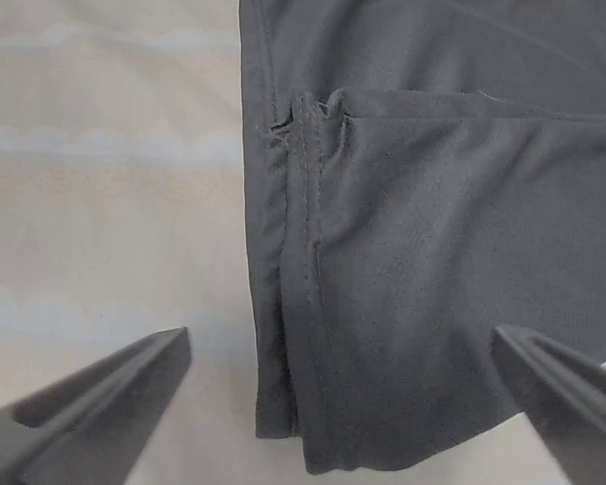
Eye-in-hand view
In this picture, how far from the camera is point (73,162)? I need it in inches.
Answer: 5.6 in
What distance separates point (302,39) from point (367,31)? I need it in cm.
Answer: 4.1 cm
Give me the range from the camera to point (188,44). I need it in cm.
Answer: 17.4 cm
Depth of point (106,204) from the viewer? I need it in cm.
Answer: 13.6 cm
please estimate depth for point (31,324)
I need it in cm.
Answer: 11.5 cm
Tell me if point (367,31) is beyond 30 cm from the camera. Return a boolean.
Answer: false
